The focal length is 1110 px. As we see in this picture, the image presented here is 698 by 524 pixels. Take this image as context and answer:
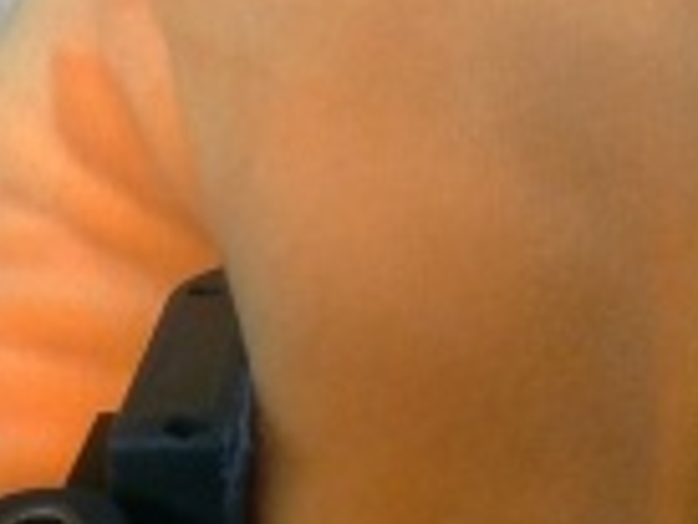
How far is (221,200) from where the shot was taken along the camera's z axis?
0.289 feet

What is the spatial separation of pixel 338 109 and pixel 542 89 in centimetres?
1.5

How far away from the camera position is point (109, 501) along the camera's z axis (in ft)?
0.245

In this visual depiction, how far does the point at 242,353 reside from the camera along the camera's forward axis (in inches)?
3.46

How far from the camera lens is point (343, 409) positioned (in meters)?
0.082

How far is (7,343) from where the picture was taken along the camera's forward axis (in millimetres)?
107

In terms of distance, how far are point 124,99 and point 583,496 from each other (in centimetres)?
5.0

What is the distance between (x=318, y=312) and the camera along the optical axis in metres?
0.083

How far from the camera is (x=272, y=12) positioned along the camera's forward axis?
8.6 centimetres

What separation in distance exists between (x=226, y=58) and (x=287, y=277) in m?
0.018

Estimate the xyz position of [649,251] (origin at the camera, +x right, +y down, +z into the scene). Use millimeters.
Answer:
(22, -1, 82)

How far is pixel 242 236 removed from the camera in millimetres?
86

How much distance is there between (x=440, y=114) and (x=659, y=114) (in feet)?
0.055

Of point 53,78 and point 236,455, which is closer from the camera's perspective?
point 236,455

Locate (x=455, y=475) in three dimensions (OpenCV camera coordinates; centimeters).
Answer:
(0.8, 1.6, 8.1)

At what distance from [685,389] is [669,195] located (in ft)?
0.047

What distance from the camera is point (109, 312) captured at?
0.105 m

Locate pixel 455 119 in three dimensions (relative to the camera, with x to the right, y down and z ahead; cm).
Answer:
(0.8, -1.0, 8.2)
